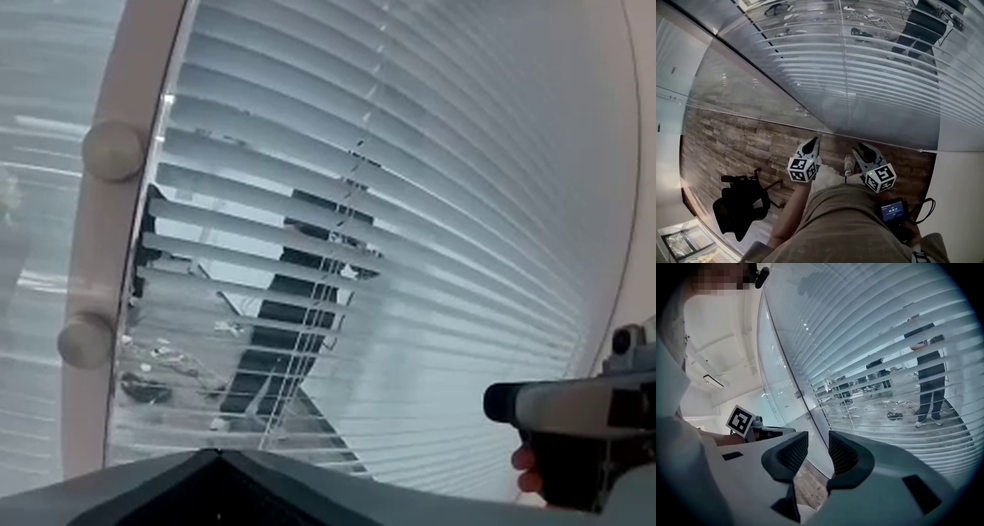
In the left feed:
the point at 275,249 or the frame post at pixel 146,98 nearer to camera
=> The frame post at pixel 146,98 is in front.
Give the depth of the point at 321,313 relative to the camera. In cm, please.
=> Roughly 25.9 centimeters.
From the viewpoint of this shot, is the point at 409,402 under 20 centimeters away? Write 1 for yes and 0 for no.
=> 0
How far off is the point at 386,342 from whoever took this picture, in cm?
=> The camera is 30.4 centimeters from the point at 386,342.
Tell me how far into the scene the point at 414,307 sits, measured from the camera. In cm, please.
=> Somewhere near 31.3 centimeters.
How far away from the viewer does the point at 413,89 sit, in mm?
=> Estimated at 274 millimeters.
